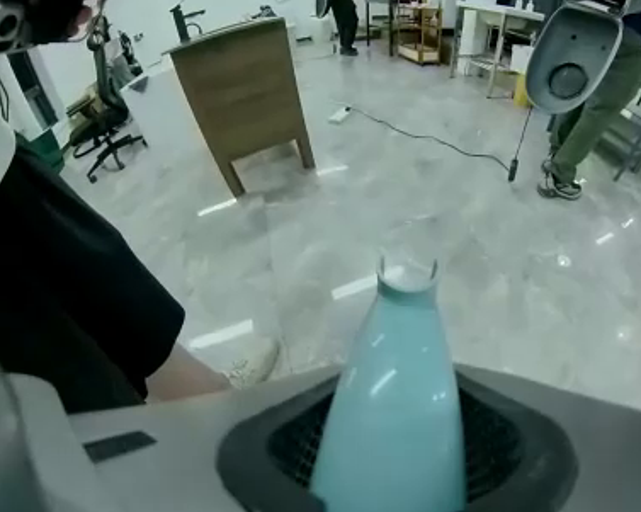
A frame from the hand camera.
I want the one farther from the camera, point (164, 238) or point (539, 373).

point (164, 238)

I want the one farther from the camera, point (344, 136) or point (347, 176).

point (344, 136)

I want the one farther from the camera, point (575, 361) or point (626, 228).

point (626, 228)

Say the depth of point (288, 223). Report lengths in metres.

1.175 m

